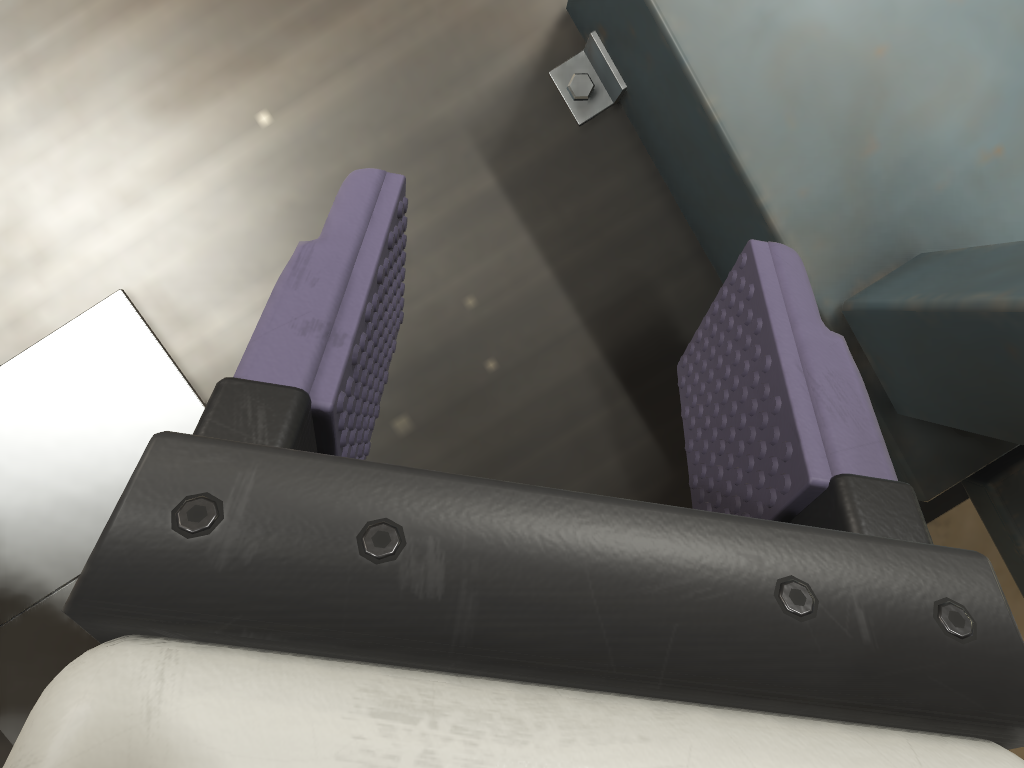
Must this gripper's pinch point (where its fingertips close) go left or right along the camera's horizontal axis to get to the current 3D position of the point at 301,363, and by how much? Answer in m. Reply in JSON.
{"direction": "left", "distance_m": 0.037}

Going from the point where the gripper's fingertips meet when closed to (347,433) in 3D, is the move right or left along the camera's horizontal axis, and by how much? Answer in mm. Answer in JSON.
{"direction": "left", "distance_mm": 33}

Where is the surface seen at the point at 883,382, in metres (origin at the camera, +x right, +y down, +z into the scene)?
(0.109, 0.000, 0.186)

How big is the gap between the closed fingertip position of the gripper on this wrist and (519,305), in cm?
11.2

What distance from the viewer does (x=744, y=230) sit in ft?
0.655

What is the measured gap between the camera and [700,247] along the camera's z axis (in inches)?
9.53

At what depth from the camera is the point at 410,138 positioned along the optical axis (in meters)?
0.231

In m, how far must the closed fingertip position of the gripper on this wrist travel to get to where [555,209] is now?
0.117

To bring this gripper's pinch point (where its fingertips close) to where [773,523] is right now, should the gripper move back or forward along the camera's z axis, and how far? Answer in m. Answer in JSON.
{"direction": "back", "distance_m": 0.058}

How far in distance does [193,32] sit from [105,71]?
1.33 inches

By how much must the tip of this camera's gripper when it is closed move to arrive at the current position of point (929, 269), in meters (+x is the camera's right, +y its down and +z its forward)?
(0.101, -0.009, 0.038)

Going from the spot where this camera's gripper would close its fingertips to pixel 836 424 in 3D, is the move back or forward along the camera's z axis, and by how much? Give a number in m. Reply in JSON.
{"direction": "back", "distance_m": 0.039}

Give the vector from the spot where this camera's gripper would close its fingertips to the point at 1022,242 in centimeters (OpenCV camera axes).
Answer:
(11.0, -1.2, 1.9)

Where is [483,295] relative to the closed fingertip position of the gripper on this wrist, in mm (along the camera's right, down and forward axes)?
(-20, -13, 110)

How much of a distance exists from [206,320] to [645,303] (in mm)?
165

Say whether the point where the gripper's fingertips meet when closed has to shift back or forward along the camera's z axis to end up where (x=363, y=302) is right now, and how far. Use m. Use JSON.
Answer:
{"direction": "back", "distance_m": 0.038}

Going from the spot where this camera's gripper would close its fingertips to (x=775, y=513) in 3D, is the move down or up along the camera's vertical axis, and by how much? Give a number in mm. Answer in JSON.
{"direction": "down", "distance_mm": 40}

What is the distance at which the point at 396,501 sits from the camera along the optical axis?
66 mm

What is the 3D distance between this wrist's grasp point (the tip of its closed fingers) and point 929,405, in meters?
0.114
